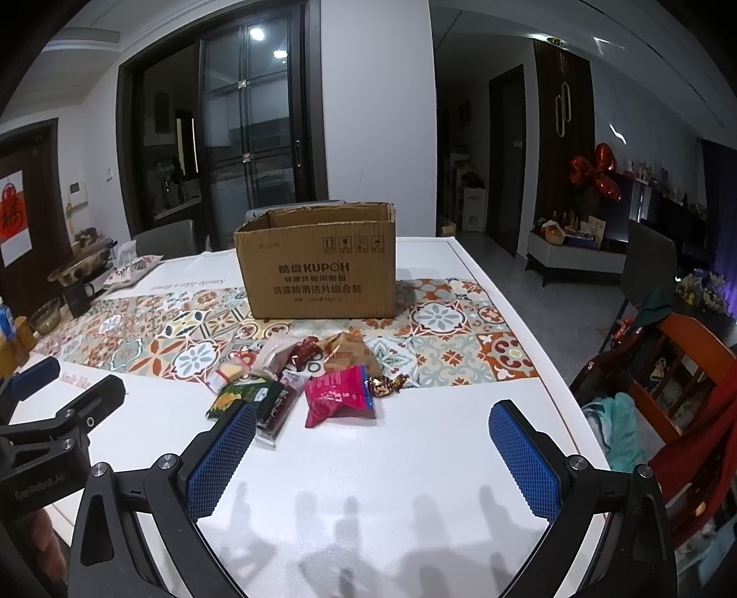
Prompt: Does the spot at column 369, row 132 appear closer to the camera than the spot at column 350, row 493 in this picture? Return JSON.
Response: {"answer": false}

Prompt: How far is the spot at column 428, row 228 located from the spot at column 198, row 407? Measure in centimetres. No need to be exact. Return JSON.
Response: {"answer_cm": 148}

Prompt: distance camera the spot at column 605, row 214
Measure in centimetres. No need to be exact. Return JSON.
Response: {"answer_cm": 189}

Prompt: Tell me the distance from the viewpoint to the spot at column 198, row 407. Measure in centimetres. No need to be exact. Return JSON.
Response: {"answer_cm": 28}

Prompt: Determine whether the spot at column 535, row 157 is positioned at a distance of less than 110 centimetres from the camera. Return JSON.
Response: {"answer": false}

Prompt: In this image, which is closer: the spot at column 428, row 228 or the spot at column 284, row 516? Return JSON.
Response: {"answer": "spot at column 284, row 516"}

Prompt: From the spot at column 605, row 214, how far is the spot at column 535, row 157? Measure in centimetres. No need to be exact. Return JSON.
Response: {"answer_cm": 88}

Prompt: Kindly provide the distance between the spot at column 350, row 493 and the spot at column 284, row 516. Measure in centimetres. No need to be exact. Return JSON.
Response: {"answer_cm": 6}

